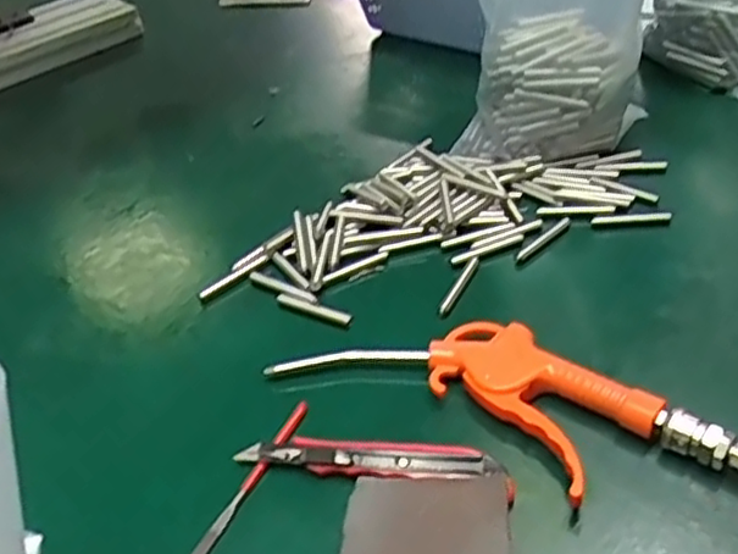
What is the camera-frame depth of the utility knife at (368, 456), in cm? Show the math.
Edge pixels: (236, 453), (501, 469)
Physical size parallel to the image plane ~ 14.2 cm
Size in the image = sqrt((501 - 236)**2 + (469 - 453)**2) = 265 px
Focal length ~ 790 px
Distance from the camera = focal length * physical size / size in the image = 790 * 14.2 / 265 = 42.3 cm
